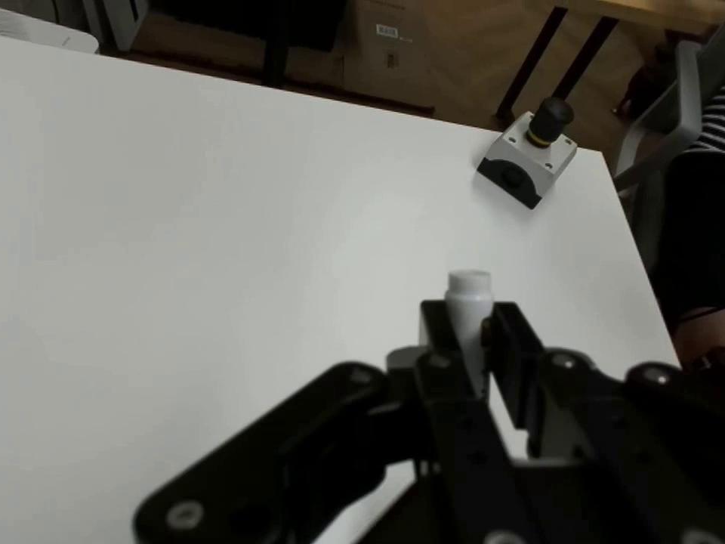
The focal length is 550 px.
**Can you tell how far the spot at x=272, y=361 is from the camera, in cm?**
That's 44.6cm.

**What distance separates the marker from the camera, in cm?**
Approximately 16.4cm.

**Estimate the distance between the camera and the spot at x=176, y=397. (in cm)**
Approximately 41.1cm.

